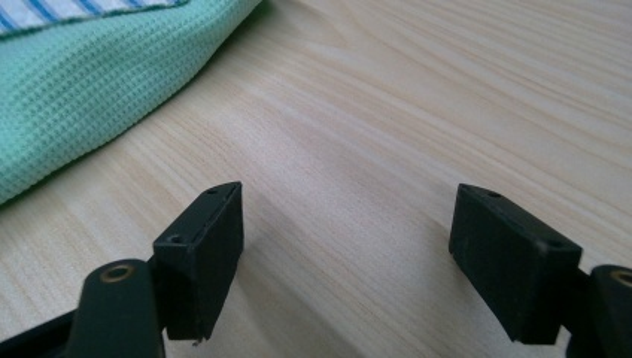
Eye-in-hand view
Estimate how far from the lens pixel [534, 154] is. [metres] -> 0.123
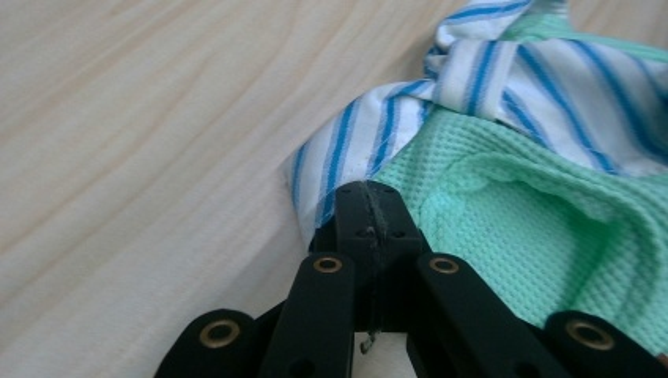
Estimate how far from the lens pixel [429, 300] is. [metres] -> 0.063
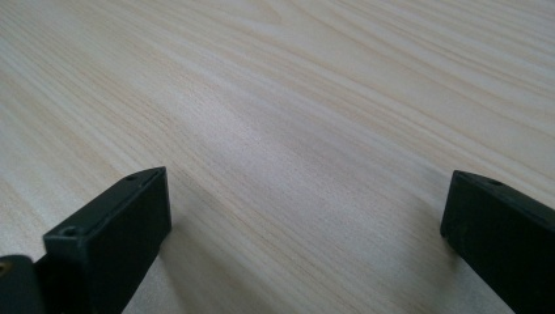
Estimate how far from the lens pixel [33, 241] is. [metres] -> 0.096
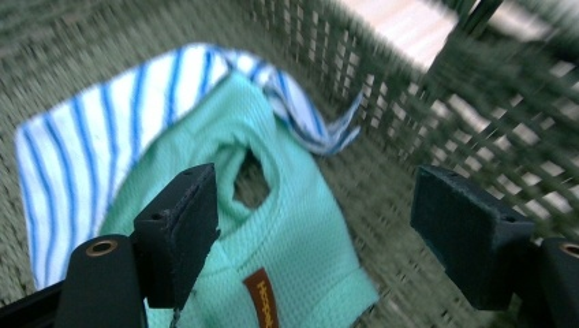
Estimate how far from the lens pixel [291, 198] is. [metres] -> 0.156
